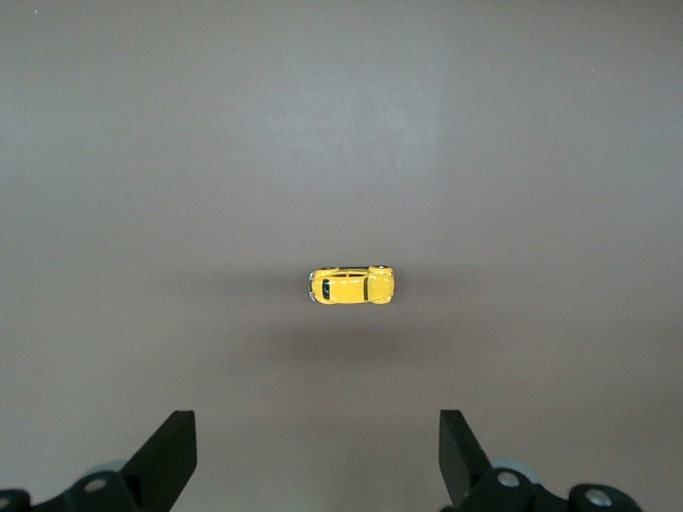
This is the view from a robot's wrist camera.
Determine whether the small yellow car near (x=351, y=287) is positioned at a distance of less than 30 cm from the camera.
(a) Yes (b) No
b
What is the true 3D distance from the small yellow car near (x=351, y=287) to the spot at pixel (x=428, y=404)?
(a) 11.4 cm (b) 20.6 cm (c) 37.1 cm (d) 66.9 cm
b
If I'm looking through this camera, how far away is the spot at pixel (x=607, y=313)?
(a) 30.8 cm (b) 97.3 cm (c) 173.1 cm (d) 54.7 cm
d
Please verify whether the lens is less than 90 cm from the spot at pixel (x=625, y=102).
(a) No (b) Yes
b
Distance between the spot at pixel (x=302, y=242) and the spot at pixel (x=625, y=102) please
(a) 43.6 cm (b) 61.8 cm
a
